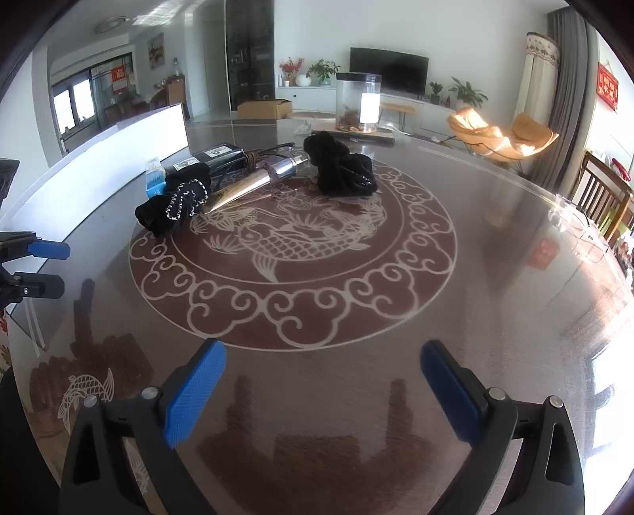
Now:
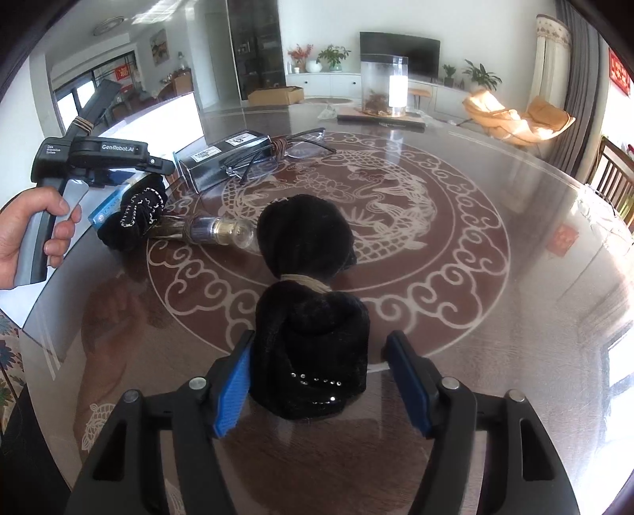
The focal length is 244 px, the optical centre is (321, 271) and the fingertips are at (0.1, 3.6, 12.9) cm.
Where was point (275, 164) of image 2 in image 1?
[246, 175]
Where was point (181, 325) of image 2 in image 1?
[152, 308]
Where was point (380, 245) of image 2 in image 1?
[326, 246]
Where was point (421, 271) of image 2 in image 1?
[361, 268]
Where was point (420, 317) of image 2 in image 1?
[354, 307]
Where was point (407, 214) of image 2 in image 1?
[356, 220]
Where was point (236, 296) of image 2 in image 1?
[199, 285]
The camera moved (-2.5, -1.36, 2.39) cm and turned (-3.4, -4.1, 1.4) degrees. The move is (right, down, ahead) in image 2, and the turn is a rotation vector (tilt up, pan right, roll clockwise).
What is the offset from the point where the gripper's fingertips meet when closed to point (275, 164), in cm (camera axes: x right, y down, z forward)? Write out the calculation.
Same point in image 1: (246, 175)
Lens distortion: too large to triangulate
Depth by eye ≈ 26.1 cm
Right of the camera ≈ -5.4 cm
Down from the camera ≈ -12.5 cm
Offset = (right, down, depth) - fingertips = (-5.4, -12.5, 26.1) - (0.1, 3.6, 12.9) = (-5.5, -16.1, 13.2) cm
Between the fingers? no
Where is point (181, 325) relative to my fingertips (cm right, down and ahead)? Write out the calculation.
Same point in image 1: (152, 308)
Lens distortion: significant, but it mostly cancels in the depth
Corrected for the turn = (152, 308) rotated by (3.4, 4.1, -1.4) degrees = (178, 296)
Disparity in y = 296 - 325 = -29 px
Pixels from centre = 296 - 271 = 25 px
Depth = (focal length · move down - pixels from centre · move ahead) / disparity = (244 · (-1.36) - 25 · 2.39) / (-29) = (-331.84 - 59.75) / (-29) = -391.59 / (-29) = 13.5 cm
Right of the camera ≈ -9.0 cm
Down from the camera ≈ 3.5 cm
Offset = (right, down, depth) - fingertips = (-9.0, 3.5, 13.5) - (0.1, 3.6, 12.9) = (-9.1, -0.1, 0.6) cm
Between the fingers? no
